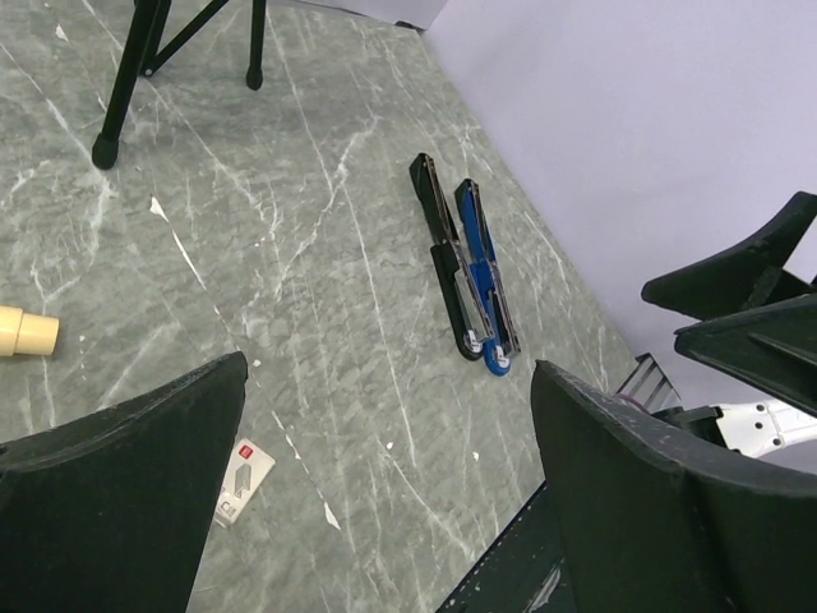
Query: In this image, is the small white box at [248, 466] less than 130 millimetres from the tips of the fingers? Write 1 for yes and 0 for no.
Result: 0
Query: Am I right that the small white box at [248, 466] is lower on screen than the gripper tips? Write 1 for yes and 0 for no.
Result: 1
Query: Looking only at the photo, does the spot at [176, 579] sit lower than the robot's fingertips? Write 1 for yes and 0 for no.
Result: 1
